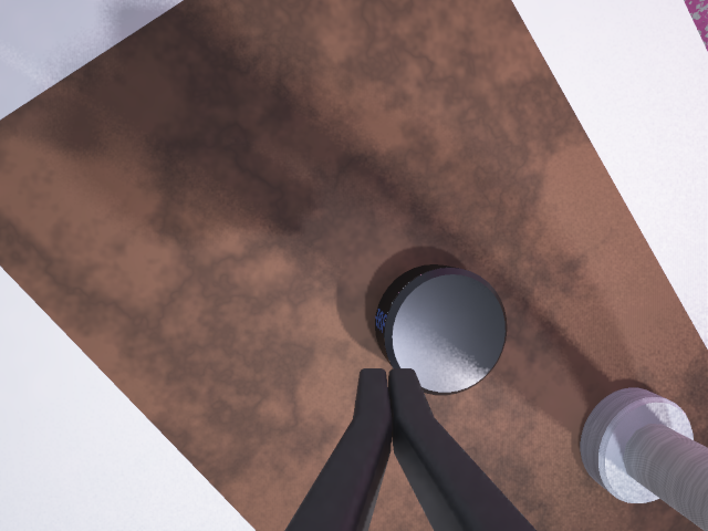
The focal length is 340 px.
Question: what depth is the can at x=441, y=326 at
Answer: Approximately 8.4 inches

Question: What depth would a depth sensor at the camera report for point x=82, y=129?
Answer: Approximately 8.0 inches

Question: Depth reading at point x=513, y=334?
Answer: Approximately 10.3 inches

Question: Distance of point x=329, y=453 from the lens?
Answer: Approximately 9.6 inches

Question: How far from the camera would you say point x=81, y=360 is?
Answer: Approximately 8.4 inches

